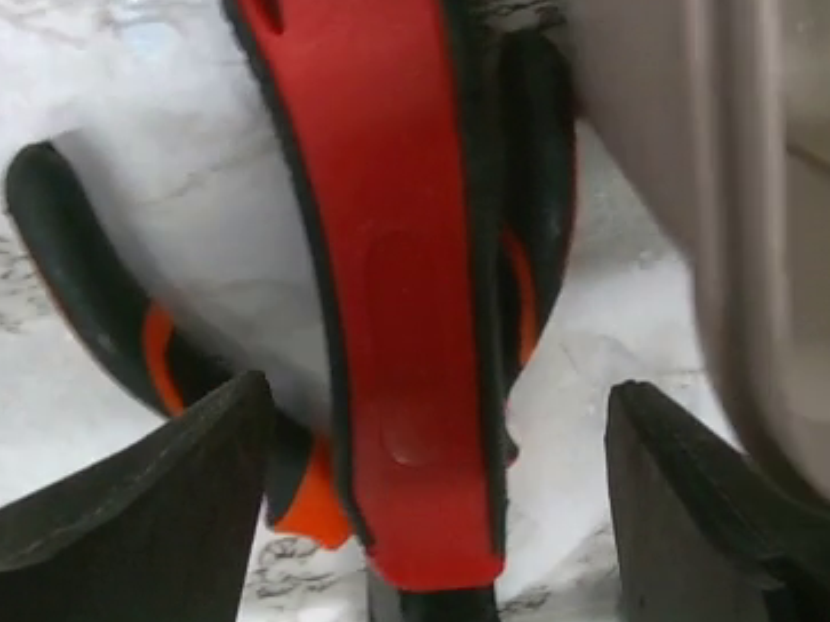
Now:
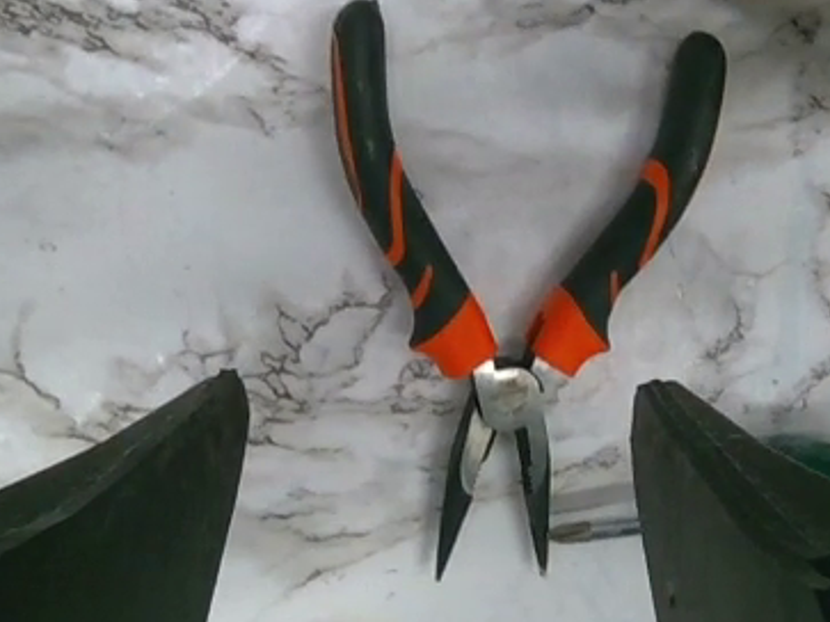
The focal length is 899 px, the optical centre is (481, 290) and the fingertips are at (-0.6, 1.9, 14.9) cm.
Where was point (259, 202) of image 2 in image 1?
[30, 408]
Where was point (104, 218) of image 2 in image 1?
out of view
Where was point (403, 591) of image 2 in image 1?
out of view
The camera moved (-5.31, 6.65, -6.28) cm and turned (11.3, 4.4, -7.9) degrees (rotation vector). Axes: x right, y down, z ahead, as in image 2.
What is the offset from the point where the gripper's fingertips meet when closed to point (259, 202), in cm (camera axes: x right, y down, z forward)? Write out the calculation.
In image 1: (30, 408)
Lens distortion: small
Without the rotation = (30, 408) rotated by (-11.3, -4.4, 7.9) degrees = (-107, 530)
Shift in x = -107 - 259 = -366 px
Pixels from centre = -107 - 481 = -588 px
Depth = (focal length * move right - pixels from centre * move ahead) / shift = (899 * (-5.31) - (-588) * (-6.28)) / (-366) = (-4773.69 - 3692.64) / (-366) = -8466.33 / (-366) = 23.1 cm
Right of the camera = (x - centre x) * depth / focal length = (259 - 481) * 23.1 / 899 = -5.7 cm
Down from the camera = (y - centre y) * depth / focal length = (202 - 290) * 23.1 / 899 = -2.3 cm
From the fingertips = (right, down, depth) - fingertips = (-5.7, -2.3, 23.1) - (-0.6, 1.9, 14.9) = (-5.1, -4.2, 8.2) cm
Would the fingertips close on that exact spot? no
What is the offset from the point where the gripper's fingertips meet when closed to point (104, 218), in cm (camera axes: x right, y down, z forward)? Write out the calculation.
In image 1: out of view, so can't triangulate
Depth: about 22.1 cm
Right of the camera = (x - centre x) * depth / focal length = (104 - 481) * 22.1 / 899 = -9.3 cm
Down from the camera = (y - centre y) * depth / focal length = (218 - 290) * 22.1 / 899 = -1.8 cm
From the fingertips = (right, down, depth) - fingertips = (-9.3, -1.8, 22.1) - (-0.6, 1.9, 14.9) = (-8.7, -3.7, 7.2) cm
Would the fingertips close on that exact spot? no
